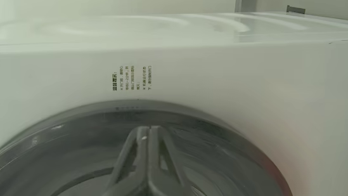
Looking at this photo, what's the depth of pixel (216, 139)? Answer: Pixel (216, 139) sits about 40.4cm away.
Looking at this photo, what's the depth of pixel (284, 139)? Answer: Pixel (284, 139) sits about 45.0cm away.
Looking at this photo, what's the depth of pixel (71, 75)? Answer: Pixel (71, 75) sits about 37.5cm away.
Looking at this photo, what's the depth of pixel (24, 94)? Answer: Pixel (24, 94) sits about 37.0cm away.
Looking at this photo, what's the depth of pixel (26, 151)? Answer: Pixel (26, 151) sits about 36.3cm away.
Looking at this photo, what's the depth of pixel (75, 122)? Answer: Pixel (75, 122) sits about 36.8cm away.
